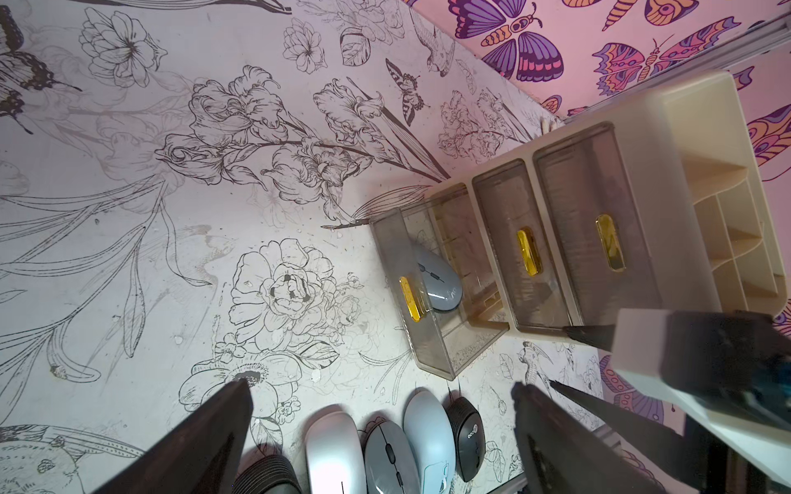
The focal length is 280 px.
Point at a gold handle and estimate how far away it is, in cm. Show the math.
Location: (525, 237)
Endpoints: (522, 229), (535, 274)
Apparent size = sqrt((535 - 522)^2 + (274 - 229)^2) = 47 px
True size: about 4.6 cm
Distance = focal length * true size / apparent size = 280 * 4.6 / 47 = 27.4 cm
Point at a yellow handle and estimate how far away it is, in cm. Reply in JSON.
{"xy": [405, 282], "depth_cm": 31.8}
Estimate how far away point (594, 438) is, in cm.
6.8
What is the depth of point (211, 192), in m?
0.259
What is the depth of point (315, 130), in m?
0.330
